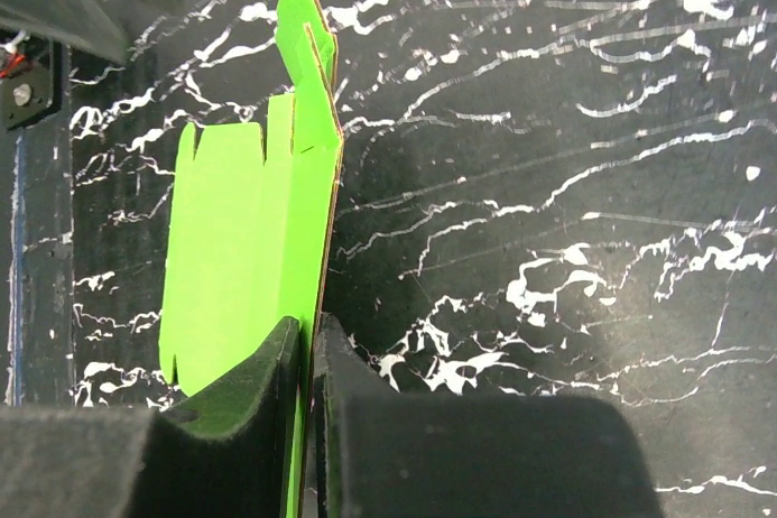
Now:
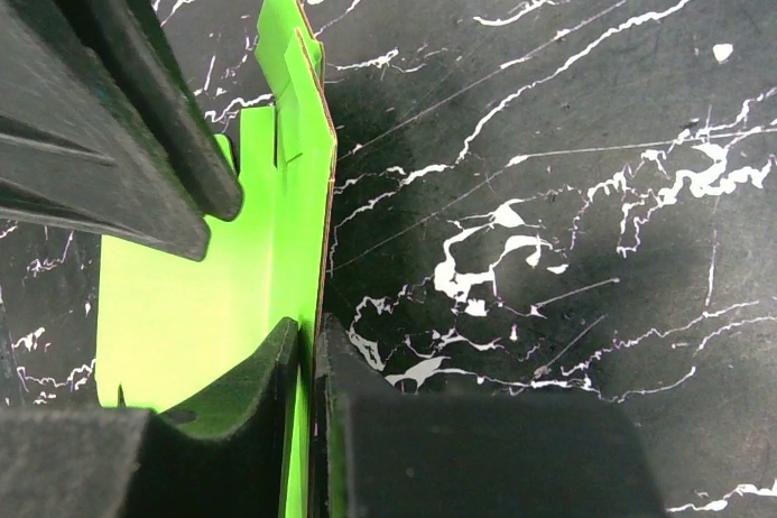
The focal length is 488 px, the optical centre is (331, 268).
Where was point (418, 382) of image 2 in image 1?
[477, 370]
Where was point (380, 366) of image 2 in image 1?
[447, 352]
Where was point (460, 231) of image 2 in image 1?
[535, 259]
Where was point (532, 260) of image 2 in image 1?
[588, 291]
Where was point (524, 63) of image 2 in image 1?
[608, 148]
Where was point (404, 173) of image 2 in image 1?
[497, 207]
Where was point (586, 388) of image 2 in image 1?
[614, 392]
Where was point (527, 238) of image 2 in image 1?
[587, 274]
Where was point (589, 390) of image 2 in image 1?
[615, 394]
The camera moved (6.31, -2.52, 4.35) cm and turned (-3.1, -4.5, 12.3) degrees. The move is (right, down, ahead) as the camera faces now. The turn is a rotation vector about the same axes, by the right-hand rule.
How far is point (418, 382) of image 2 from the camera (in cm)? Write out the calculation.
Match in image 1: (477, 370)
Lens distortion: small
Without the rotation = (477, 370) rotated by (3.1, 4.5, -12.3) degrees = (534, 307)
Shift in x = 534 - 418 = 116 px
Pixels from centre = 534 - 331 = 203 px
Depth = (focal length × move right - pixels from centre × move ahead) / shift = (488 × 6.31 - 203 × 4.35) / 116 = (3079.28 - 883.05) / 116 = 2196.23 / 116 = 18.9 cm
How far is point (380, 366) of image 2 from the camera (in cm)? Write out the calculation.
Match in image 1: (447, 352)
Lens distortion: small
Without the rotation = (447, 352) rotated by (3.1, 4.5, -12.3) degrees = (500, 296)
Shift in x = 500 - 380 = 120 px
Pixels from centre = 500 - 331 = 169 px
Depth = (focal length × move right - pixels from centre × move ahead) / shift = (488 × 6.31 - 169 × 4.35) / 120 = (3079.28 - 735.15) / 120 = 2344.13 / 120 = 19.5 cm
